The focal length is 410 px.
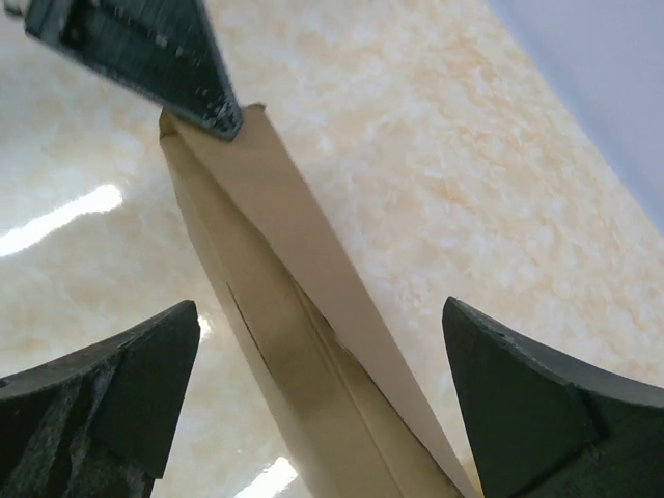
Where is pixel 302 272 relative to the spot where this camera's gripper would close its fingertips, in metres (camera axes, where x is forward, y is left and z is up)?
(0.051, 0.011, 0.010)

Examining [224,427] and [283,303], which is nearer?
[283,303]

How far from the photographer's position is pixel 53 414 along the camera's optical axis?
0.07 m

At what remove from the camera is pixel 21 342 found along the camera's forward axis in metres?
0.33

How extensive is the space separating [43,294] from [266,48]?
33.6 centimetres

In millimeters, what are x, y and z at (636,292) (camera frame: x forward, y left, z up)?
(516, -391, -51)

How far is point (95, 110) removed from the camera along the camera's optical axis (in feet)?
1.27

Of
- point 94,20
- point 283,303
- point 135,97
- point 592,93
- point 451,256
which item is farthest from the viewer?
point 592,93

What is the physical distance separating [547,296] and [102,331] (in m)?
0.47

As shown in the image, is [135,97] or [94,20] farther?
[135,97]

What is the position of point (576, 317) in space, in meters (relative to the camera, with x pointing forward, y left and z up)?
(0.480, -0.291, -0.078)

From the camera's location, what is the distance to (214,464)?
13.42 inches

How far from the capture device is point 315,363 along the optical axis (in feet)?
0.65

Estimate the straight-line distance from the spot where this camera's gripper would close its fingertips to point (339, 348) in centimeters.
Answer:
5.6

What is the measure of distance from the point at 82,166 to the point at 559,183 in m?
0.55

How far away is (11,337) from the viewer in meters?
0.32

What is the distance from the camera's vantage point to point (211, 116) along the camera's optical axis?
190 mm

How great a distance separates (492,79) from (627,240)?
0.28 m

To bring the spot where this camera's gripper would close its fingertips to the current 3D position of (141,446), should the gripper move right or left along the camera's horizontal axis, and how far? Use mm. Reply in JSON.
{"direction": "left", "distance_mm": 44}

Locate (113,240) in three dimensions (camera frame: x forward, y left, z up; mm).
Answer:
(363, 196, 11)

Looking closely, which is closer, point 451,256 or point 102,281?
point 102,281

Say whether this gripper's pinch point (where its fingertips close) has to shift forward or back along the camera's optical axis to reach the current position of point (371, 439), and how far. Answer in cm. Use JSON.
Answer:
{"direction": "forward", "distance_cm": 4.5}

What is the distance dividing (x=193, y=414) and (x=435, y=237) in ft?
0.99

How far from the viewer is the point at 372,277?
42.2cm

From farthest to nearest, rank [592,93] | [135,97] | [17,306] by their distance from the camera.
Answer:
[592,93]
[135,97]
[17,306]

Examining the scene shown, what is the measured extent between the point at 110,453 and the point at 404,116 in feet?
1.53

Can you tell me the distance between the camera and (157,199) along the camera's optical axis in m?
0.38
